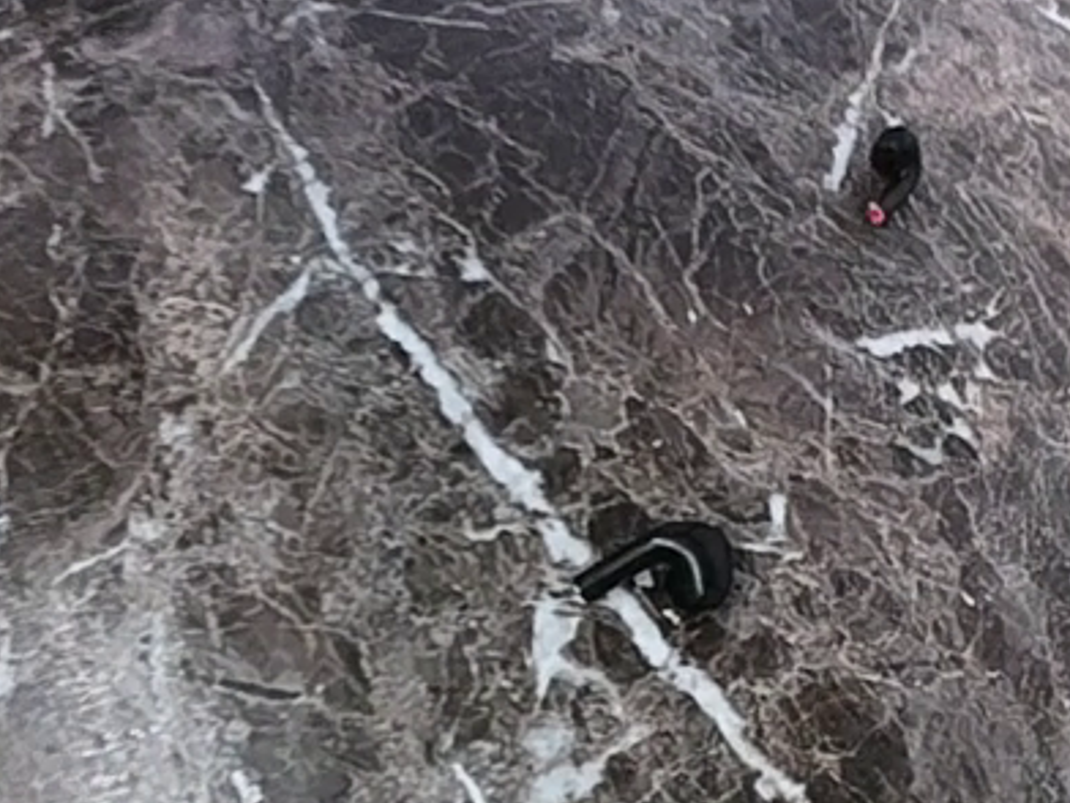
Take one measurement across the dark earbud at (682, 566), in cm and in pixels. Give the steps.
Real span ≈ 2.7 cm
Edge pixels: (593, 566), (732, 566)
Apparent span = 732 − 593 = 139 px
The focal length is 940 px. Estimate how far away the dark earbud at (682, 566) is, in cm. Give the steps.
Distance from the camera = focal length × real span / apparent span = 940 × 2.7 / 139 = 18.3 cm
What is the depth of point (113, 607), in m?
0.187
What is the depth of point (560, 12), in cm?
27.6
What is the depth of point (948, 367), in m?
0.209
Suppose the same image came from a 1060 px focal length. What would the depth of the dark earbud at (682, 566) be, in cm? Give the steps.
Distance from the camera = focal length × real span / apparent span = 1060 × 2.7 / 139 = 20.6 cm
